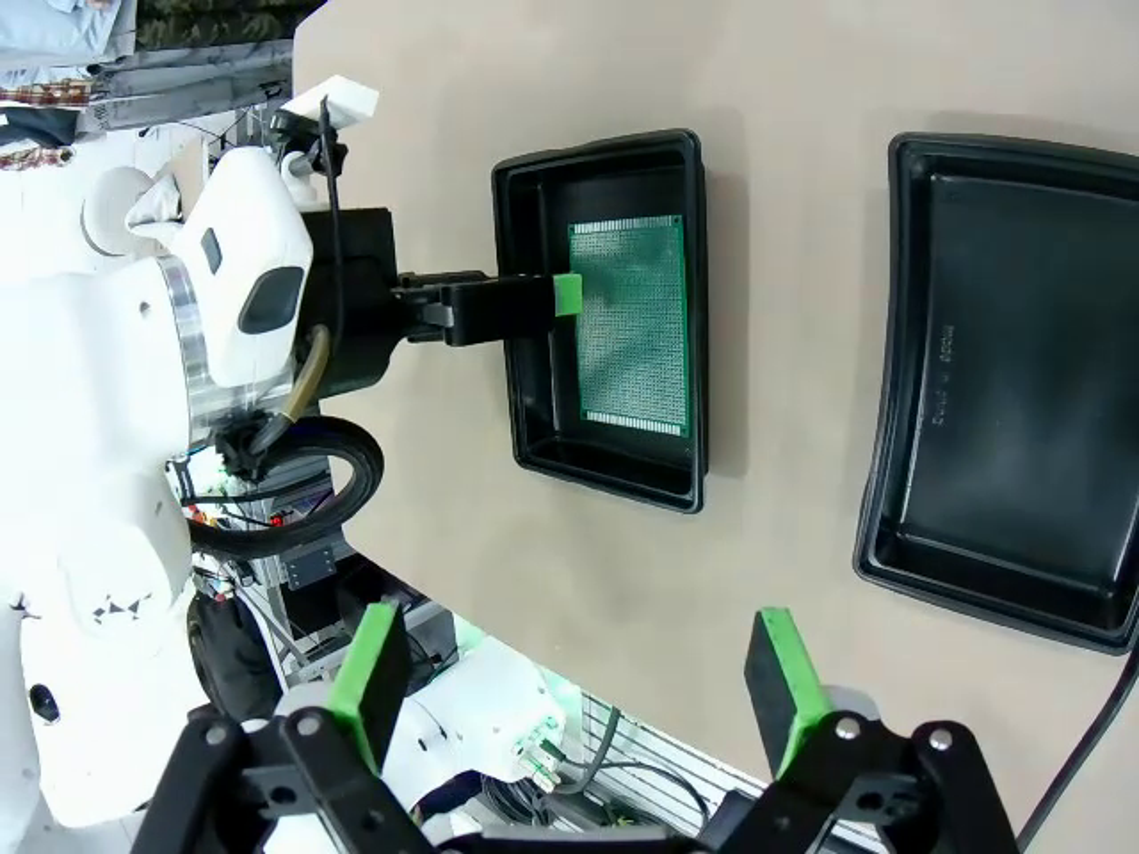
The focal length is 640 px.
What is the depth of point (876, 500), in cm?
25.0
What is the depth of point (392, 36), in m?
0.43
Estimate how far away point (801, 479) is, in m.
0.31
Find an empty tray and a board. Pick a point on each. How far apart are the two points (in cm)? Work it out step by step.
Empty tray: pixel (1015, 394), depth ≈ 22.0 cm
Board: pixel (632, 321), depth ≈ 35.1 cm
Offset in the image plane ≈ 15.9 cm
Depth offset = 35.1 − 22.0 = 13.1 cm
Total distance = √(offset in the image plane² + depth offset²) = √(15.9² + 13.1²) = 20.6 cm
